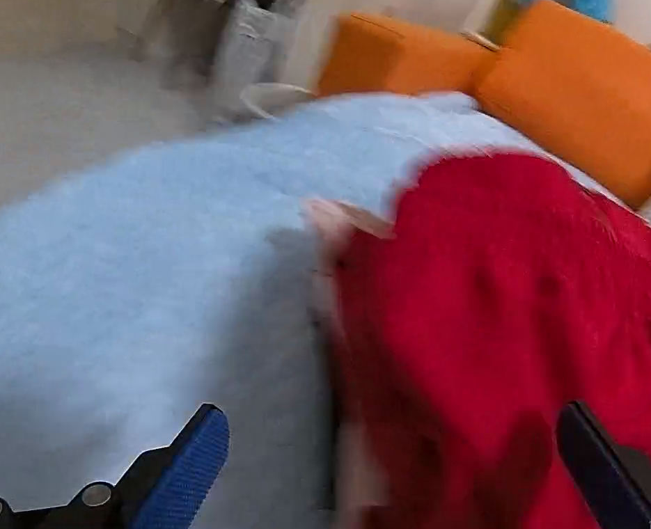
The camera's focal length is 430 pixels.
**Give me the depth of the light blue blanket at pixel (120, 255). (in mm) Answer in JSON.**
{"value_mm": 300}

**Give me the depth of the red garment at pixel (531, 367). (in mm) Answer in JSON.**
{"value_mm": 140}

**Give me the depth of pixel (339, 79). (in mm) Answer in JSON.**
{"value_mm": 703}

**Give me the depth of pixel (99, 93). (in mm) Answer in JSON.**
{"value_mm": 1351}

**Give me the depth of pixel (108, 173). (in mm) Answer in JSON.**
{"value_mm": 343}

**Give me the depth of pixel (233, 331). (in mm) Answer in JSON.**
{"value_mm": 291}

